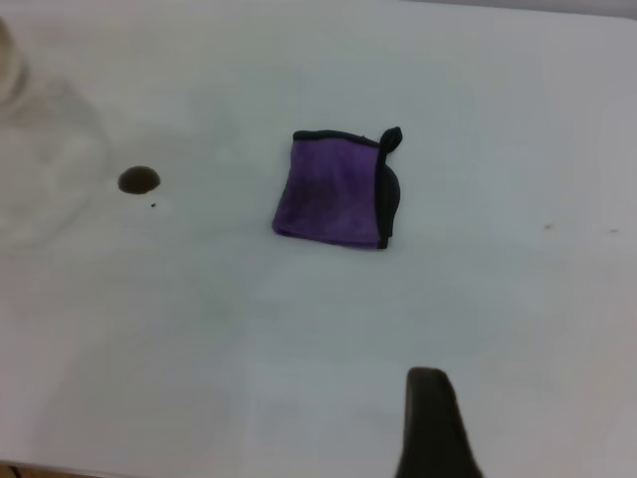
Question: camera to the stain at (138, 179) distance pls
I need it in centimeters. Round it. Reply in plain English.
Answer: Roughly 60 cm from the viewpoint.

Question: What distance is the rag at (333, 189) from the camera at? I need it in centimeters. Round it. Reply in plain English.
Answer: About 58 cm.

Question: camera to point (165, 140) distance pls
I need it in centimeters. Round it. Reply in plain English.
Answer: The camera is 62 cm from point (165, 140).

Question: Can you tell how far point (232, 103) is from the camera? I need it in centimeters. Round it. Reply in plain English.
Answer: That's 65 cm.

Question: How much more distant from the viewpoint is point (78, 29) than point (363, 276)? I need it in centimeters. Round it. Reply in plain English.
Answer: 18 cm more distance.

